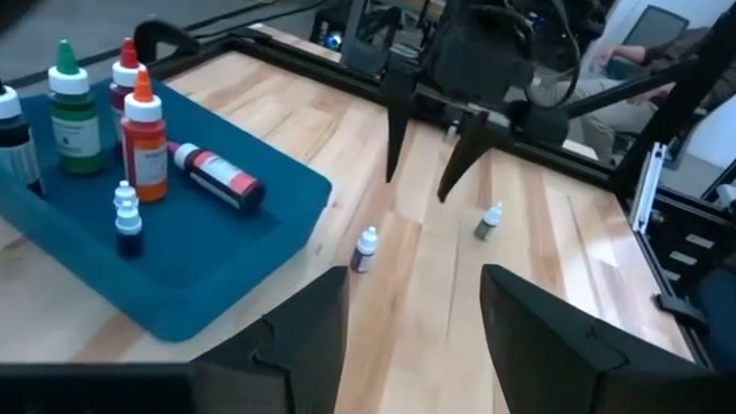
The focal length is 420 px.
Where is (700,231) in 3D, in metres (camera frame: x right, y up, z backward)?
(0.586, -0.044, -0.721)

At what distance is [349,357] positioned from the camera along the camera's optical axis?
1.084 feet

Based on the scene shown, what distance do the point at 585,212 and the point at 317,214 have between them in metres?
0.458

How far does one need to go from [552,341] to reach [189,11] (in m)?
3.802

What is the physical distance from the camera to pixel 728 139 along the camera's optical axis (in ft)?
8.180

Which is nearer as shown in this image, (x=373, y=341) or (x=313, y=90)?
(x=373, y=341)

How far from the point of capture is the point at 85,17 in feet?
8.658

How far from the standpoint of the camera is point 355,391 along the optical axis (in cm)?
31.0

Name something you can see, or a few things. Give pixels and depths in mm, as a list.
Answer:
- small bottle (367,247): 389 mm

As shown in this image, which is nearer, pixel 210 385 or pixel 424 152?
pixel 210 385

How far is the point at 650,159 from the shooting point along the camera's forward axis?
673mm

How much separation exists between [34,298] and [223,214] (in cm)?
16.1

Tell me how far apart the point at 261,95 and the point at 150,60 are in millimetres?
181

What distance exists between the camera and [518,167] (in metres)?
0.705

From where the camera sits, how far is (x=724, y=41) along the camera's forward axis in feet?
1.856

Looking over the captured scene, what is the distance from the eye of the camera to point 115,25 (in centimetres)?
265.9

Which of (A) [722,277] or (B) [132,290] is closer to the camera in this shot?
(B) [132,290]

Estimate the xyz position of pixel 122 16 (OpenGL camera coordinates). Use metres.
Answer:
(-1.603, 1.242, -2.796)
